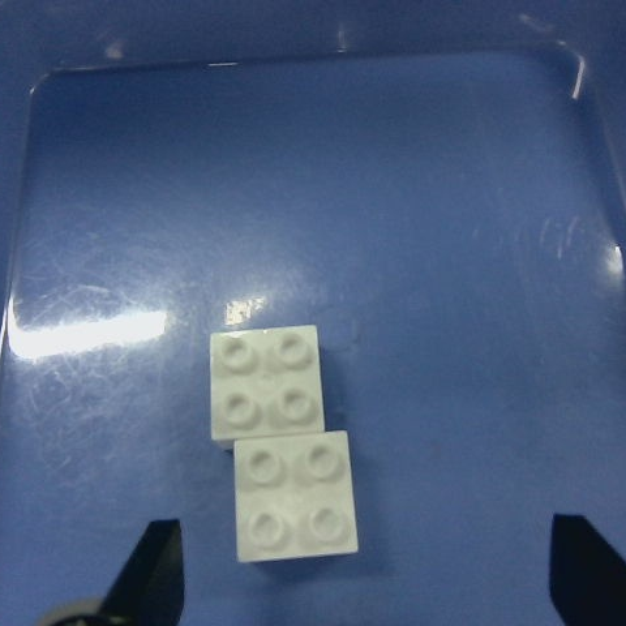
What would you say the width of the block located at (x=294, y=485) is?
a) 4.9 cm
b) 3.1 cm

b

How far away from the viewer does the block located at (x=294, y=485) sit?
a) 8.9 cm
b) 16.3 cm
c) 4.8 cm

b

